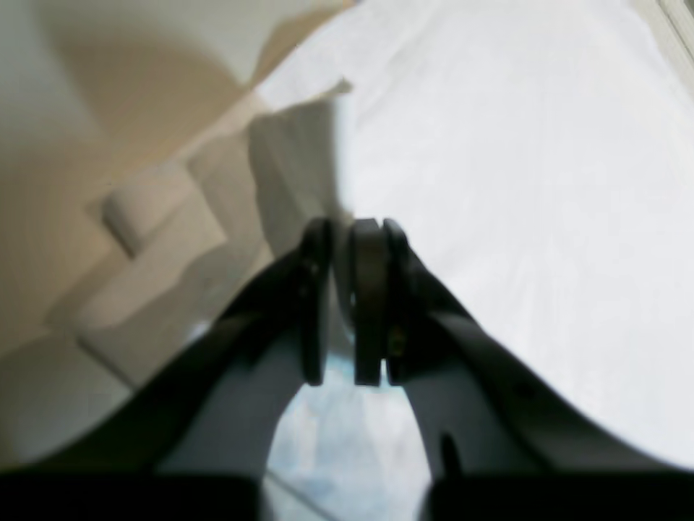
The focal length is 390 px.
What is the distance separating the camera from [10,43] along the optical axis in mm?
125

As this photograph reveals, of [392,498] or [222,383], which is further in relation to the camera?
[392,498]

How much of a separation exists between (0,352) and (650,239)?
0.333 m

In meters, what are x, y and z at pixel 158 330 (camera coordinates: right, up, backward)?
(-0.060, -0.022, -0.125)

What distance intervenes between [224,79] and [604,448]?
0.163m

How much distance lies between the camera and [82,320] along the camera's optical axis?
0.384 feet

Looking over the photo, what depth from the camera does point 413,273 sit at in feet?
0.310

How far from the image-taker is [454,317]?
79 millimetres

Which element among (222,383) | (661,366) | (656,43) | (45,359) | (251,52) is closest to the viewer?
(222,383)

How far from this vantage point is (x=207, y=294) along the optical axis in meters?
0.133

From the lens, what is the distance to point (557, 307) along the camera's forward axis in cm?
20.2

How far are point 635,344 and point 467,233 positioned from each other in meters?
0.129

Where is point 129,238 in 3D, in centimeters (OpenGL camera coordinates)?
(-7.0, 0.7, -12.7)

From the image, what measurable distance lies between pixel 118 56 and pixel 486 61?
18.7 cm

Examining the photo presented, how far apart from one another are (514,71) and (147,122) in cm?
20.6

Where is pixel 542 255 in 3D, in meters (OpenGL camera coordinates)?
(0.103, 0.002, -0.206)

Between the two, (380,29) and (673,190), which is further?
(673,190)

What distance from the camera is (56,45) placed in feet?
0.431

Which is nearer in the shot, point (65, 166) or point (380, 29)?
point (65, 166)

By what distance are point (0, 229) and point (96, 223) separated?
0.024 metres

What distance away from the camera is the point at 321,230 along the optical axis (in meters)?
0.114

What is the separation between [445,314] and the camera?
3.17 inches

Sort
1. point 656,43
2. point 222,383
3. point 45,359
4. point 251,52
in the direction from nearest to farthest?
point 222,383, point 45,359, point 251,52, point 656,43
